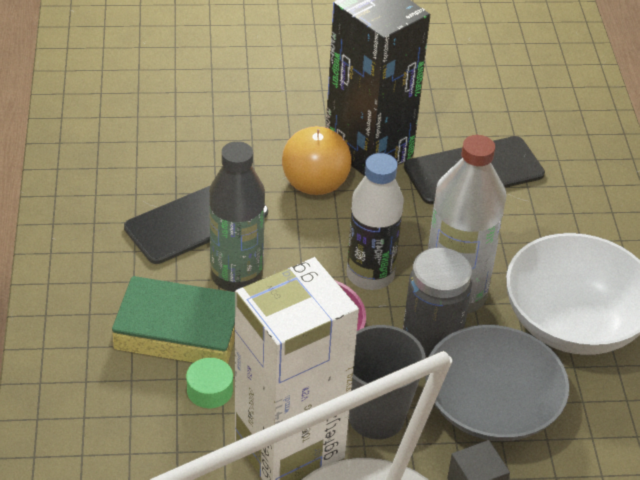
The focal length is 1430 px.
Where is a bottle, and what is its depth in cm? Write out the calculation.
Location: (471, 213)
Opposite edges: (432, 216), (500, 228)
Size in pixels = √((500 − 432)² + (228 − 216)²) = 69 px
True size ≈ 6.6 cm
Distance = focal length × true size ÷ size in pixels = 1430 × 6.6 ÷ 69 = 136.8 cm
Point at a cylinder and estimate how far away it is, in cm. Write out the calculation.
Location: (209, 383)
Opposite edges: (210, 358), (210, 407)
Size in pixels = 407 − 358 = 49 px
True size ≈ 4.7 cm
Distance = focal length × true size ÷ size in pixels = 1430 × 4.7 ÷ 49 = 137.2 cm
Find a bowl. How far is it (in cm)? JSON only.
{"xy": [500, 383], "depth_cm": 137.7}
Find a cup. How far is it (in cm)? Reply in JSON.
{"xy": [379, 362], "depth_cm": 133.5}
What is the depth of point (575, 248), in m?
1.466
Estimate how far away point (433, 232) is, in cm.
139.5
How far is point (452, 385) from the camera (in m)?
1.369
